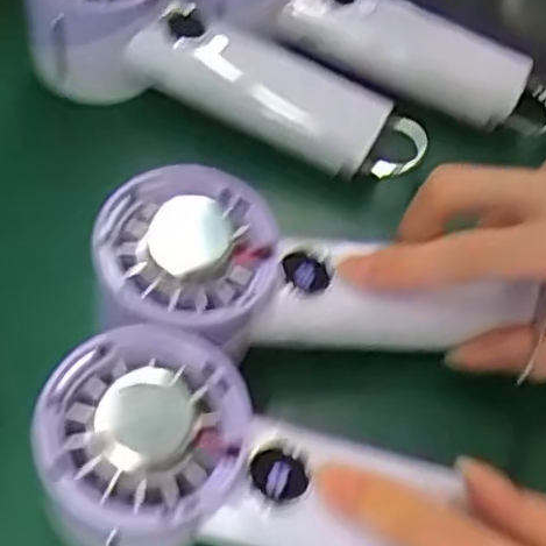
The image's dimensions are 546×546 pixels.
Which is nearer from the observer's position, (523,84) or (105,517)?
(105,517)

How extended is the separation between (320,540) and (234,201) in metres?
0.122

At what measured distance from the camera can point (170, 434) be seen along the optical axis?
0.234 m

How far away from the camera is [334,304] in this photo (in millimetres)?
286

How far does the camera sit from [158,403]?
23.6cm

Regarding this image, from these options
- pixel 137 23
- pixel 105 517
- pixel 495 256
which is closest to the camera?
pixel 105 517

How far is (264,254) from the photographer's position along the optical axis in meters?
0.276

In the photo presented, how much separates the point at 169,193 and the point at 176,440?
92mm

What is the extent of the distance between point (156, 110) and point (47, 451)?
0.219 m

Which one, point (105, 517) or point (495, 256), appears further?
point (495, 256)

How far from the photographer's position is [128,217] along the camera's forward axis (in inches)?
10.91

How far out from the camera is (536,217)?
280mm

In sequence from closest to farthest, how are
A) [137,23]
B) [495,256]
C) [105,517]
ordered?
[105,517] → [495,256] → [137,23]

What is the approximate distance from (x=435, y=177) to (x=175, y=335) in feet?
0.393

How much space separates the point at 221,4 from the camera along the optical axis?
36.8cm

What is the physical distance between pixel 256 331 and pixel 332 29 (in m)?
0.172

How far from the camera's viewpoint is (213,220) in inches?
10.93

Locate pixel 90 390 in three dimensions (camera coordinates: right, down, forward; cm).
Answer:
(-5.6, 3.6, 24.0)

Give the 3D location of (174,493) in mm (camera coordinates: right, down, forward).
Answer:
(-29, 65, 229)

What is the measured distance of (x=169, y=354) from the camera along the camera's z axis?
247 mm

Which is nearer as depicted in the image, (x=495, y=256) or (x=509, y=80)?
(x=495, y=256)

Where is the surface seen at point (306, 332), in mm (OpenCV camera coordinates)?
(13, 22, 290)

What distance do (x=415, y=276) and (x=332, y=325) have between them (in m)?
0.036
